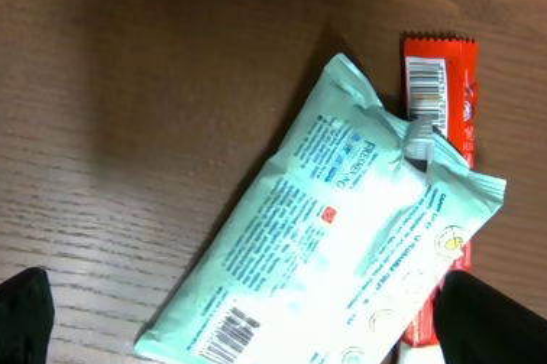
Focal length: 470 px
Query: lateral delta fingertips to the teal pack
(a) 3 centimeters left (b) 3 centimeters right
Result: b
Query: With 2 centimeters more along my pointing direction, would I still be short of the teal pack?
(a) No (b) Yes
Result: b
